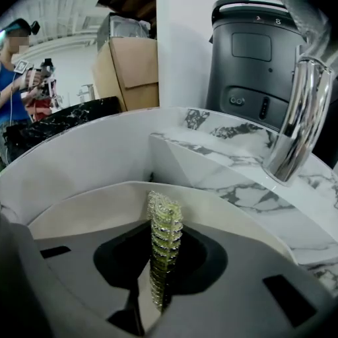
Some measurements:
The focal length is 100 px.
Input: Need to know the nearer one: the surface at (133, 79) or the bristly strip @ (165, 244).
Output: the bristly strip @ (165, 244)
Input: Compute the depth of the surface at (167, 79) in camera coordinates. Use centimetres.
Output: around 42.2cm
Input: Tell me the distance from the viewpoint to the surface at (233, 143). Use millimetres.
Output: around 150mm
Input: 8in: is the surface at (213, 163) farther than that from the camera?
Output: no
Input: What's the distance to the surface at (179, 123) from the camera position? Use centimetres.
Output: around 21.1cm
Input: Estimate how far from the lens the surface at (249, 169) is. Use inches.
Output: around 4.0in
